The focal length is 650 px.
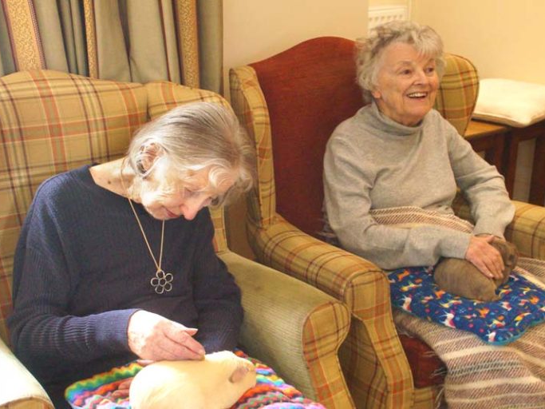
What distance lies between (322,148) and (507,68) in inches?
66.0

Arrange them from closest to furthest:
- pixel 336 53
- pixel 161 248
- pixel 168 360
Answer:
pixel 168 360
pixel 161 248
pixel 336 53

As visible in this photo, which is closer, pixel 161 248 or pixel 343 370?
pixel 161 248

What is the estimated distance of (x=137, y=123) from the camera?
5.56ft

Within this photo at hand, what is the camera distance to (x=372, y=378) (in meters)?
1.68

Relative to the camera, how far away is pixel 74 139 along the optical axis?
5.23 ft

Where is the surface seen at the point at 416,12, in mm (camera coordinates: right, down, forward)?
(816, -1090, 3702)

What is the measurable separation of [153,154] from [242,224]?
0.96 metres

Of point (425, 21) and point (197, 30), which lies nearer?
point (197, 30)

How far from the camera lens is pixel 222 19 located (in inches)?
75.9

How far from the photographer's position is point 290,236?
1.87 meters

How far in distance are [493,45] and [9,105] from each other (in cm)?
258

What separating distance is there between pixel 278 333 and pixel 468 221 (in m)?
0.89

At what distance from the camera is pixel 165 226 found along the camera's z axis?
1502mm

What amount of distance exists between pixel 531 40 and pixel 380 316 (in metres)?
2.10

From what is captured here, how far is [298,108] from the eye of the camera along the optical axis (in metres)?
2.02

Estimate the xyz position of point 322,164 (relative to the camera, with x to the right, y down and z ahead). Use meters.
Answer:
(0.16, -0.13, 2.07)

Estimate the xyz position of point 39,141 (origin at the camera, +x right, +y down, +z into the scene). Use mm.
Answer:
(-550, -148, 1552)

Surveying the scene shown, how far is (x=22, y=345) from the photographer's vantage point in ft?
4.35

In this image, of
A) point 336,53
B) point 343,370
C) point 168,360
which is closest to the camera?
point 168,360

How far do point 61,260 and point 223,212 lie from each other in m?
0.61

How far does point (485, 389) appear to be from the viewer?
161cm

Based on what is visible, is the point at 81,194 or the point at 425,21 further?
the point at 425,21
